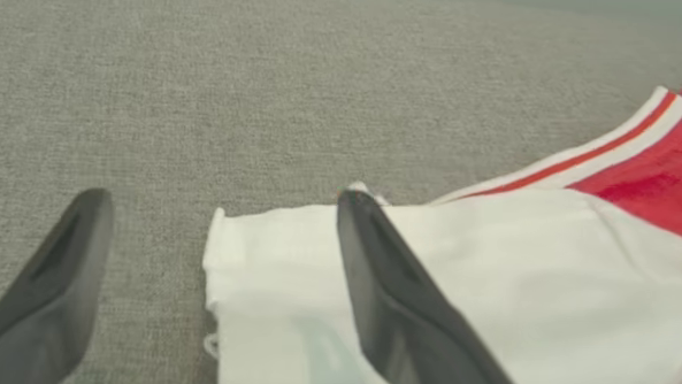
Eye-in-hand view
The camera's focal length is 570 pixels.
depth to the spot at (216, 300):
0.15 m.
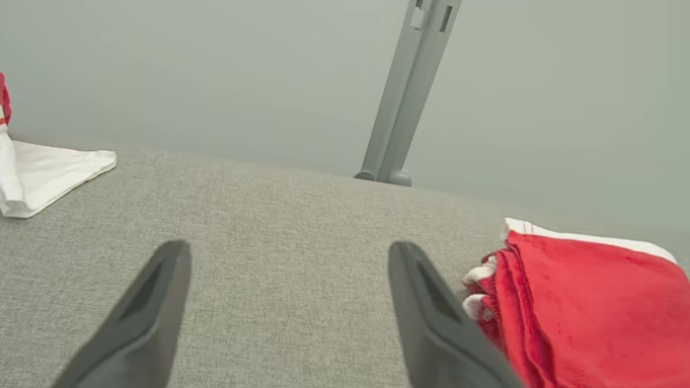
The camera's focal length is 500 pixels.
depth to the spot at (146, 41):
0.67 m.
